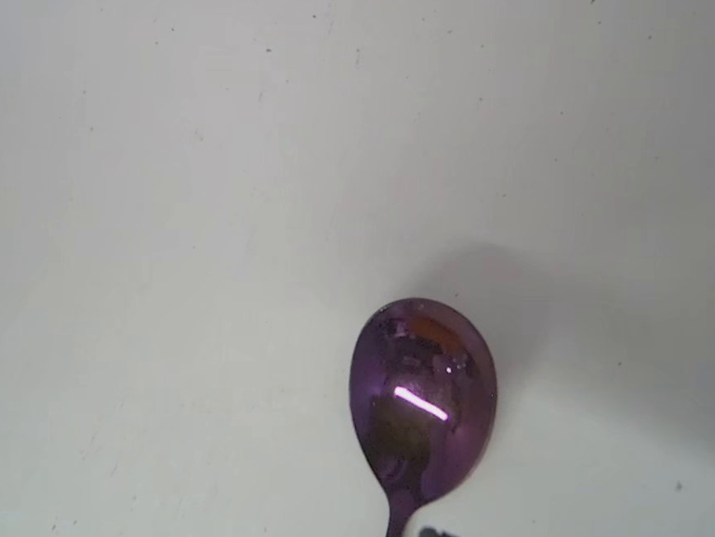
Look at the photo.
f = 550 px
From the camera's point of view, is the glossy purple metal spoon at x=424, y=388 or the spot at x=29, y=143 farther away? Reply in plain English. I'd go with the spot at x=29, y=143.
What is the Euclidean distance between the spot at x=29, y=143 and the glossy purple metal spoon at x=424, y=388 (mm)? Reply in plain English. My estimate is 207 mm.
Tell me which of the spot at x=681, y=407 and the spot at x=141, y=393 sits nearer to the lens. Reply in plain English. It's the spot at x=681, y=407.
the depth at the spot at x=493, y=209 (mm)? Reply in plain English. Close to 187 mm.
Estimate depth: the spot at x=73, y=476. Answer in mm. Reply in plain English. Close to 200 mm.
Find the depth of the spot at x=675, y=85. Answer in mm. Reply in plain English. 185 mm from the camera.
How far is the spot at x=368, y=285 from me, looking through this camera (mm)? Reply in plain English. About 190 mm from the camera.
